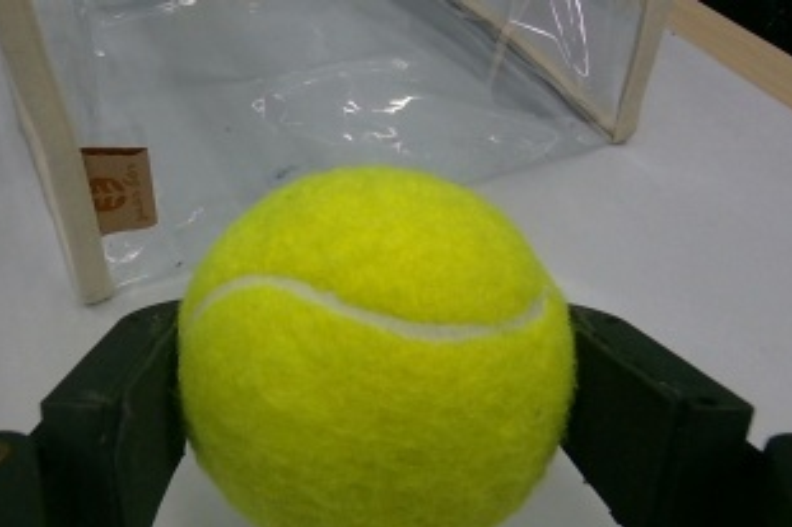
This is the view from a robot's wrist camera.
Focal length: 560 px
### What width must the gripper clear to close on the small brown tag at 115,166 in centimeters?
1.6 cm

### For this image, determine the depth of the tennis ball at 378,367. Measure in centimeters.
6.8 cm

